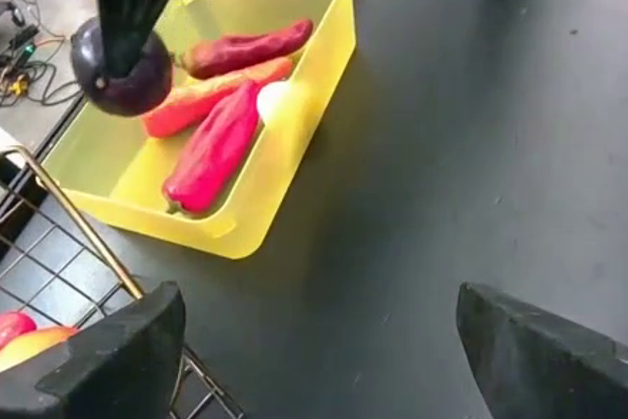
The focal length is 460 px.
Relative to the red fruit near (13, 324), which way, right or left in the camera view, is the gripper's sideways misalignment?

right

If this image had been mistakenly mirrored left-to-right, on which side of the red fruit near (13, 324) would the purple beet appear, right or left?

left

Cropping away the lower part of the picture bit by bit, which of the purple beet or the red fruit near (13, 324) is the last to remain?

the purple beet

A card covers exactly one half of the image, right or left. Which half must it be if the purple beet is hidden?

left

